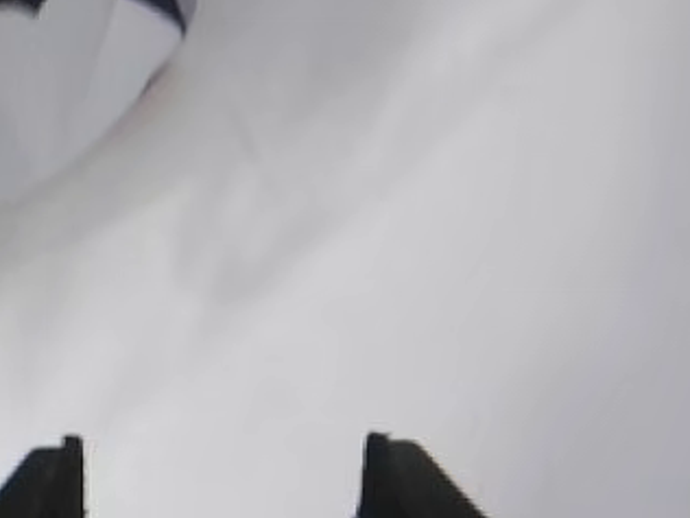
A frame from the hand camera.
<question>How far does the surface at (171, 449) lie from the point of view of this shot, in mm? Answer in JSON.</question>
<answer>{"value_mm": 377}</answer>
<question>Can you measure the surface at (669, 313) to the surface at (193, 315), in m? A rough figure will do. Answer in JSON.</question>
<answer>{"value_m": 0.16}</answer>
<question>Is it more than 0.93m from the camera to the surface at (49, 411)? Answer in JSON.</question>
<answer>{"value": false}</answer>
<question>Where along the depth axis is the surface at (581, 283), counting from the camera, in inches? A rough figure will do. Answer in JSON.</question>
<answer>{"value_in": 15}</answer>
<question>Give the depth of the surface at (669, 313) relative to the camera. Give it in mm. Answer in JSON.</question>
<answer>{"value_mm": 372}</answer>
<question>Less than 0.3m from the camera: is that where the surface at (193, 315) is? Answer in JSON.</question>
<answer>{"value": false}</answer>
